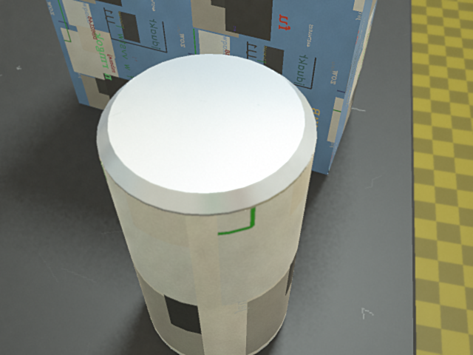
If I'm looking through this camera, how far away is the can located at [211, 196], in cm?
13.3 cm, roughly.
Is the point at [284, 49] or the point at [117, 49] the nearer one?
The point at [284, 49] is nearer.
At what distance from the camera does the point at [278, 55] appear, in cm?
Roughly 24.3 cm from the viewpoint.
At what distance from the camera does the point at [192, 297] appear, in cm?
It's about 17.3 cm away.
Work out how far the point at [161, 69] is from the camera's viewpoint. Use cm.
The camera is 16.4 cm from the point at [161, 69].
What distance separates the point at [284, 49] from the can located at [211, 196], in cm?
Roughly 12.8 cm.
